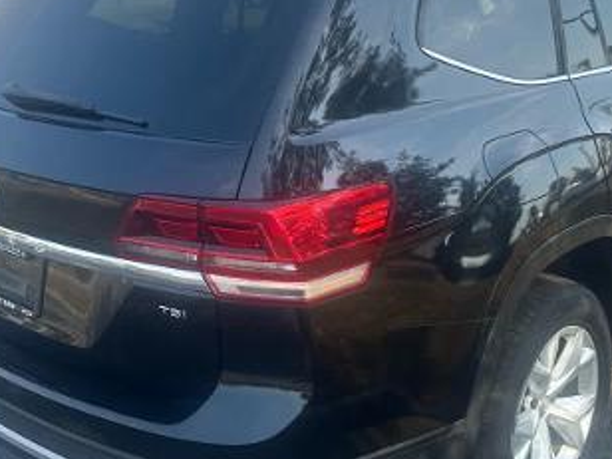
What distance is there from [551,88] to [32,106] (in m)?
1.43

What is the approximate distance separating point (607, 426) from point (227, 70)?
213cm

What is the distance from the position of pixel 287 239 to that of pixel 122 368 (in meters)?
0.58

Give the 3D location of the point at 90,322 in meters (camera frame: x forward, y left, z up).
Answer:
(2.47, 0.51, -0.22)

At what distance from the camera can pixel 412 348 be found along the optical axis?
7.97 feet

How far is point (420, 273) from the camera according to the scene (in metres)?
2.41

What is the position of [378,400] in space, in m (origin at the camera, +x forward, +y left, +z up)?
(2.39, -0.17, -0.41)

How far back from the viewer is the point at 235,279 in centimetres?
220

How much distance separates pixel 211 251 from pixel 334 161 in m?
0.34

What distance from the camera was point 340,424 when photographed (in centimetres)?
233

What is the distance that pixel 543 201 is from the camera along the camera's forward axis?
2.69 metres

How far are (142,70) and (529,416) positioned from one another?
147cm

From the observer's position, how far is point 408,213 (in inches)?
93.1

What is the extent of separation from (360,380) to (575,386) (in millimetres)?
1072

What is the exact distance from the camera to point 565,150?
2798 mm

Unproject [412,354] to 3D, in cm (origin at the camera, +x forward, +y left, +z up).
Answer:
(243, -26, -30)

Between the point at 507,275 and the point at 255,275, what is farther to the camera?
the point at 507,275

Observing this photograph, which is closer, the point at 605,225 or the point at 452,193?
the point at 452,193

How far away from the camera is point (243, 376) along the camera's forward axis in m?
2.28

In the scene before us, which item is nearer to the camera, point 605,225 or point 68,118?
point 68,118

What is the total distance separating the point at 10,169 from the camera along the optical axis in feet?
8.40
